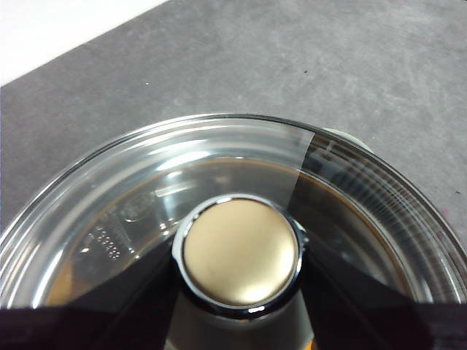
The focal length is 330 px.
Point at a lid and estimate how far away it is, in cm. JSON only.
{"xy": [238, 187], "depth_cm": 20.4}
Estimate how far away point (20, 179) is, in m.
0.379
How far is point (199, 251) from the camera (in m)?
0.104
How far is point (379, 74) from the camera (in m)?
0.491
